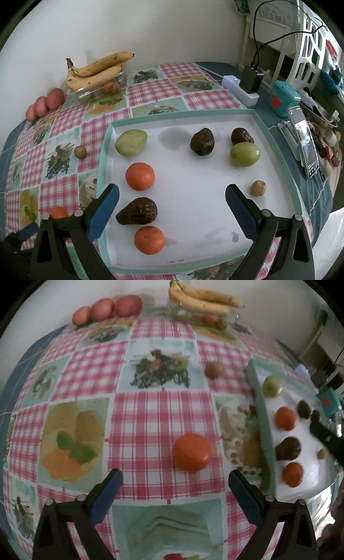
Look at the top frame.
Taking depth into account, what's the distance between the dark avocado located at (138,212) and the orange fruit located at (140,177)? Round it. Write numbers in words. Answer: Four centimetres
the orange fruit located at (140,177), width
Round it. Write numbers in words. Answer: Four centimetres
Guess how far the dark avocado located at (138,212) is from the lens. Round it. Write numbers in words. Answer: Fourteen centimetres
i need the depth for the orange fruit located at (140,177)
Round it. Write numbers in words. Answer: Sixteen centimetres
